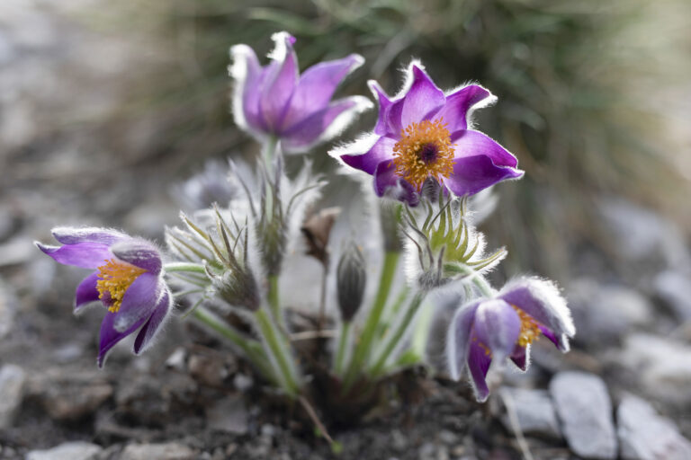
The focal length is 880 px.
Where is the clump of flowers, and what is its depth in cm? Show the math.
Location: (275, 219)
Edges: (41, 248), (552, 284)
Span in pixels = sqrt((552 - 41)**2 + (284 - 248)**2) = 512 px
Real span ~ 15.3 cm
Distance = focal length * real span / span in pixels = 880 * 15.3 / 512 = 26.3 cm
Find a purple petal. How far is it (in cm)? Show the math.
Location: (280, 82)
Edges: (272, 131), (287, 33)
Span in pixels = sqrt((287 - 272)**2 + (131 - 33)**2) = 99 px
Real span ~ 3.2 cm
Distance = focal length * real span / span in pixels = 880 * 3.2 / 99 = 28.4 cm
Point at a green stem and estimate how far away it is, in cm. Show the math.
Location: (372, 318)
Edges: (345, 390), (396, 253)
Span in pixels = sqrt((396 - 345)**2 + (390 - 253)**2) = 146 px
Real span ~ 4.8 cm
Distance = focal length * real span / span in pixels = 880 * 4.8 / 146 = 28.9 cm
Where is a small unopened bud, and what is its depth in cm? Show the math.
Location: (350, 281)
Edges: (348, 321), (353, 243)
Span in pixels = sqrt((353 - 348)**2 + (321 - 243)**2) = 78 px
Real span ~ 2.5 cm
Distance = focal length * real span / span in pixels = 880 * 2.5 / 78 = 28.2 cm
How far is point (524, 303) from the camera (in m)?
0.24
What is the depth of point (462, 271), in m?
0.25
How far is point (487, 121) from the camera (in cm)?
43.6
